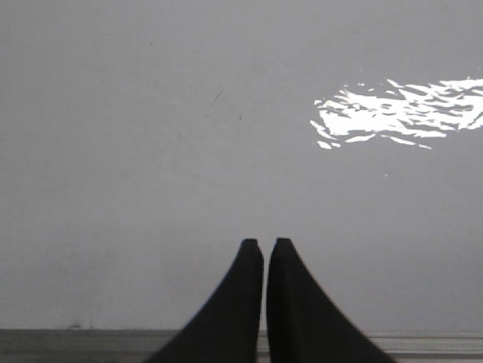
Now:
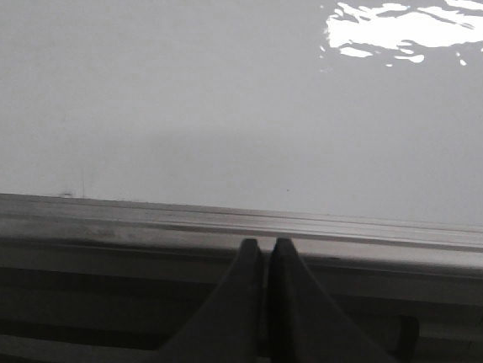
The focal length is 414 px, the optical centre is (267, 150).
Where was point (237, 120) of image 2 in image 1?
[233, 242]
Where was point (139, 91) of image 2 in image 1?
[143, 221]
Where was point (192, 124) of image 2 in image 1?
[192, 248]
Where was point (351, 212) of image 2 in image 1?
hidden
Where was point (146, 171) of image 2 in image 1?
[150, 297]
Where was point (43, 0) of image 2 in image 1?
[59, 146]
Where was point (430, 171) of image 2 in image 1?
[413, 279]
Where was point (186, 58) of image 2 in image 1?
[185, 188]
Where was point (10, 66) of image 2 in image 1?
[28, 207]
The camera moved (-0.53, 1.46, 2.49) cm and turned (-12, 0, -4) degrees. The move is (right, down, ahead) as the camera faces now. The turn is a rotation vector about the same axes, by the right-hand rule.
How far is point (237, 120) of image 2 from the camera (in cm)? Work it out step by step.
In image 1: (233, 242)
Lens distortion: small
Without the rotation = (233, 242) rotated by (12, 0, 4) degrees = (231, 151)
Parallax in y = 151 - 120 = 31 px
Pixels from centre = 151 - 150 = 1 px
Depth = (focal length · move down - pixels from centre · move ahead) / parallax = (414 · 1.46 - 1 · 2.49) / 31 = (604.44 - 2.49) / 31 = 601.95 / 31 = 19.4 cm
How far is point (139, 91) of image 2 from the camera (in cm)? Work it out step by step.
In image 1: (143, 221)
Lens distortion: small
Without the rotation = (143, 221) rotated by (12, 0, 4) degrees = (143, 125)
Parallax in y = 125 - 91 = 34 px
Pixels from centre = 125 - 150 = -25 px
Depth = (focal length · move down - pixels from centre · move ahead) / parallax = (414 · 1.46 - (-25) · 2.49) / 34 = (604.44 - (-62.25)) / 34 = 666.69 / 34 = 19.6 cm
